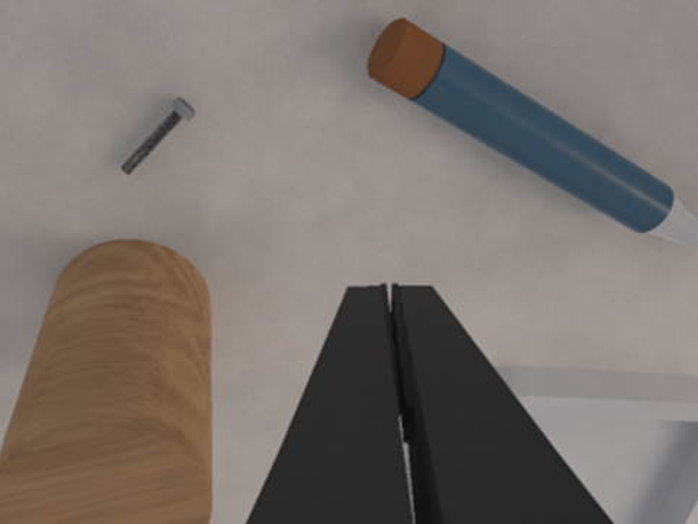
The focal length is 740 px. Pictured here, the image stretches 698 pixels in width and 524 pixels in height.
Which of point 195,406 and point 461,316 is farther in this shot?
point 461,316

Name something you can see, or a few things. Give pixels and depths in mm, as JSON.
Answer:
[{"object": "bolt", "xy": [159, 134], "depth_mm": 173}, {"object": "marker", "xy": [530, 134], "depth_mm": 177}, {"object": "cylinder", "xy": [114, 398], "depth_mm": 137}]

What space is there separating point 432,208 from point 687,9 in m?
0.078

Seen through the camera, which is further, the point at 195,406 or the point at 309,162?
the point at 309,162

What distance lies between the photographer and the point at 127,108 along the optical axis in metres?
0.173

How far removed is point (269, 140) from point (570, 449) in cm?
14.9

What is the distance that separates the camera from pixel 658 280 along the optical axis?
22.5 centimetres

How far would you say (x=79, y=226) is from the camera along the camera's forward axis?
186 millimetres

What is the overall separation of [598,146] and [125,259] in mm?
120

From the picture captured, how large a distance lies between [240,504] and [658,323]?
5.72 inches

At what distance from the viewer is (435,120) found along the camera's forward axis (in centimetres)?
18.7

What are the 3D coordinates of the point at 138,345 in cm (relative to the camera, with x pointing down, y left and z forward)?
(1.7, 4.3, 15.3)

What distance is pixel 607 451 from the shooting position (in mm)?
256

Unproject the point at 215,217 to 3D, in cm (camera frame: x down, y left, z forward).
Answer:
(-1.1, 3.4, 19.1)

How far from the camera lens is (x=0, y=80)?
165 millimetres

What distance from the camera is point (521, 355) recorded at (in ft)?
0.760

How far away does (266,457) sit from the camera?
23.6 centimetres

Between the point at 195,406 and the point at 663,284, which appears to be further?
the point at 663,284
